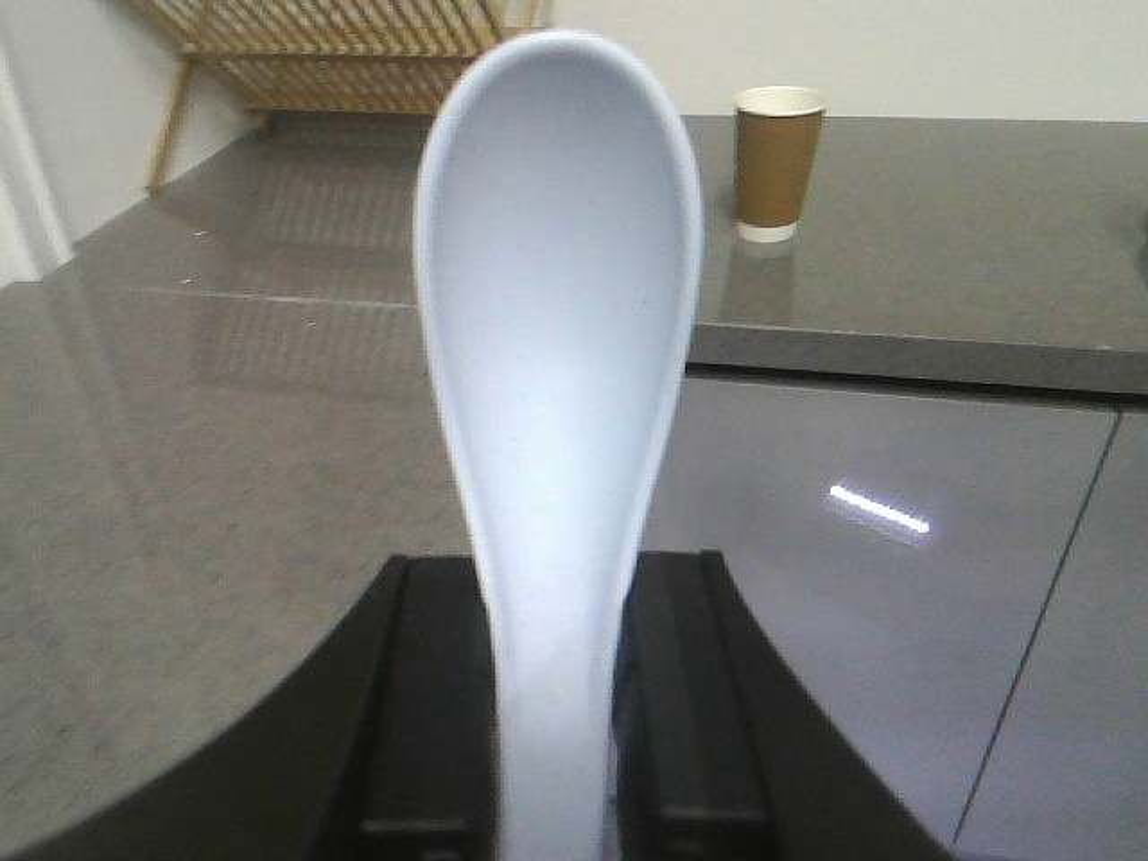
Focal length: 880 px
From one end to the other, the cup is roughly 14.5 centimetres.
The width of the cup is 7.0 centimetres.
